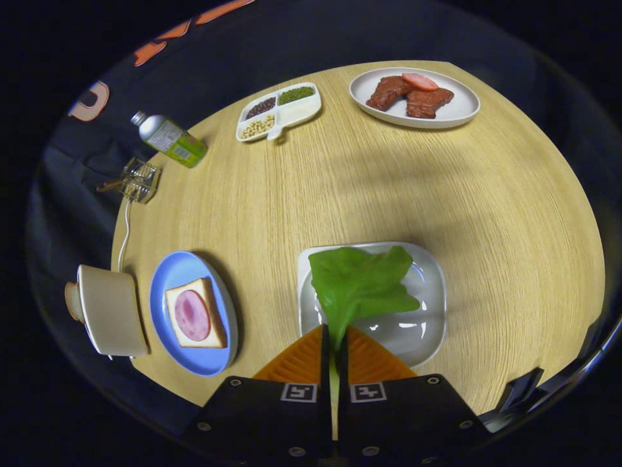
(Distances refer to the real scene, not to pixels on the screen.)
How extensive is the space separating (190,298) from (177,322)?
0.067 meters

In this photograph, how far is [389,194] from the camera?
212mm

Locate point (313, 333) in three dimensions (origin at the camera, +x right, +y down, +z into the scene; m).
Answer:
(0.000, 0.074, 0.124)

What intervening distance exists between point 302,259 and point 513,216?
0.240 metres

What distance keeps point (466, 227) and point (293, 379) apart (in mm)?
208

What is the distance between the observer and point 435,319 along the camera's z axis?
0.153 metres

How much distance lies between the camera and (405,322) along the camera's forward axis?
16.4cm

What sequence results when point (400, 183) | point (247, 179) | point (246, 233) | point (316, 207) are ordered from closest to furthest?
point (400, 183) < point (316, 207) < point (246, 233) < point (247, 179)

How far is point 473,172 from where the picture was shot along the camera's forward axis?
7.10 inches

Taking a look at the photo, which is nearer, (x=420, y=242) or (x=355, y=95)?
(x=420, y=242)

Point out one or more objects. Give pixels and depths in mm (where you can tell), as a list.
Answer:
- leafy greens (362,282)
- bread (195,314): 234 mm

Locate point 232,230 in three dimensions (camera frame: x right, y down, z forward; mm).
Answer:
(-108, -5, 278)

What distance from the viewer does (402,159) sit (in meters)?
0.218

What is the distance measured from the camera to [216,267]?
10.69 inches

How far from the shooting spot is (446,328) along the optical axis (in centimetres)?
14.6

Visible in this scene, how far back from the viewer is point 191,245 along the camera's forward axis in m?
0.305

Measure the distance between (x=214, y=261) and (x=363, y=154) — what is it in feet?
0.836

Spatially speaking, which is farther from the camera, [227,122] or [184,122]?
[184,122]
